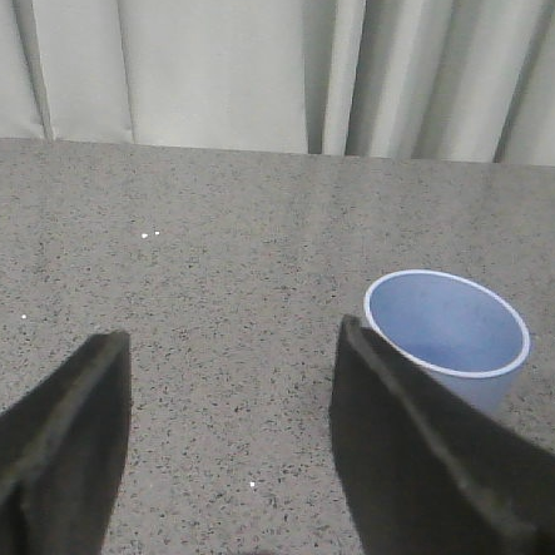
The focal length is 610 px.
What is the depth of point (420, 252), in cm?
54.0
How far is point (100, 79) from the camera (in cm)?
63.5
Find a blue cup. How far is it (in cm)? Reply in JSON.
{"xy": [449, 323], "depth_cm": 34.7}
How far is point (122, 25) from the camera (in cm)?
62.8
